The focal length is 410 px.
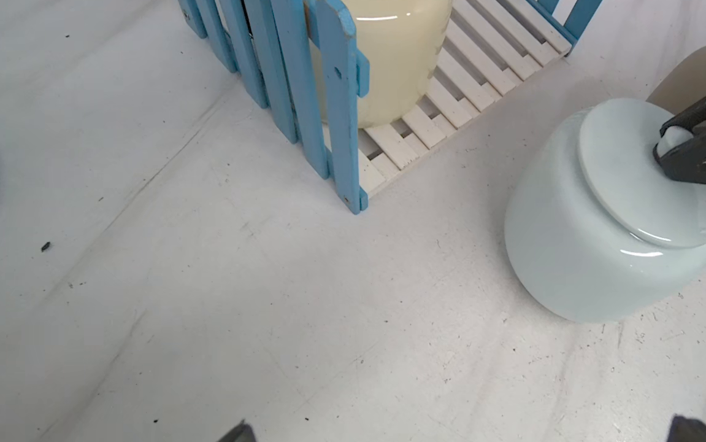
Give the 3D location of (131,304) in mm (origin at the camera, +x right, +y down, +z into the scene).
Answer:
(-121, 44, 280)

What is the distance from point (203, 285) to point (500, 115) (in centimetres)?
26.1

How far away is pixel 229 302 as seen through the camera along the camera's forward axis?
0.282 metres

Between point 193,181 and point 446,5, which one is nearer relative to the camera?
point 446,5

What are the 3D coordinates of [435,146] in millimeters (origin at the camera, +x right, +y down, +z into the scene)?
(69, -57, 328)

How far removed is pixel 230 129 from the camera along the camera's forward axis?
1.084ft

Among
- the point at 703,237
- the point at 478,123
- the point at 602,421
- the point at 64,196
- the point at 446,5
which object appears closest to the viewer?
the point at 703,237

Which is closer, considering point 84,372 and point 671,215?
point 671,215

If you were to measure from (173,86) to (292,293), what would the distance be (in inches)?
6.82

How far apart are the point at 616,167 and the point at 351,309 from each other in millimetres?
182

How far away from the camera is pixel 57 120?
0.325 metres

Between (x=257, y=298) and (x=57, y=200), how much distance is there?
0.132 metres

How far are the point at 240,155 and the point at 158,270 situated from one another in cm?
8.7

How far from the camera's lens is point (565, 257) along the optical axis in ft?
0.717

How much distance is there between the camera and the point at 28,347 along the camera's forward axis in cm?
27.1

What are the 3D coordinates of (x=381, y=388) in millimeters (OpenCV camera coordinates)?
(20, 97, 263)

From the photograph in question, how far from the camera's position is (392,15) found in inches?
8.68

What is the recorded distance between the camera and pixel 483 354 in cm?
27.2

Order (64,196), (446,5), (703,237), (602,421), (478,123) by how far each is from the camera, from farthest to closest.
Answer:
1. (478,123)
2. (64,196)
3. (602,421)
4. (446,5)
5. (703,237)

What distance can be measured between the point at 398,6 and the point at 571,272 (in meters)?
0.172

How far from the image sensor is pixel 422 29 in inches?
9.09

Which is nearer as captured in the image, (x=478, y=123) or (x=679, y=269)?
(x=679, y=269)

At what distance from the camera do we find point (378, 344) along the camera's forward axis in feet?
0.897
